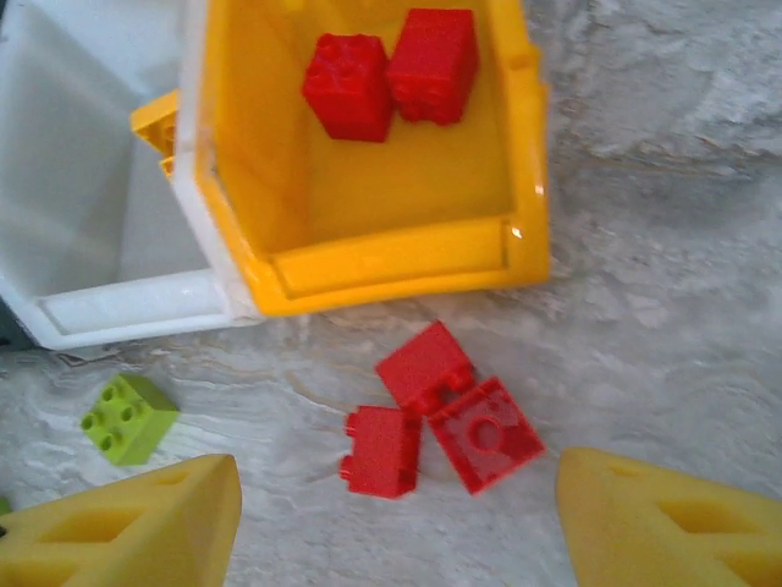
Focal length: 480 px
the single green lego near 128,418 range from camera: 9in
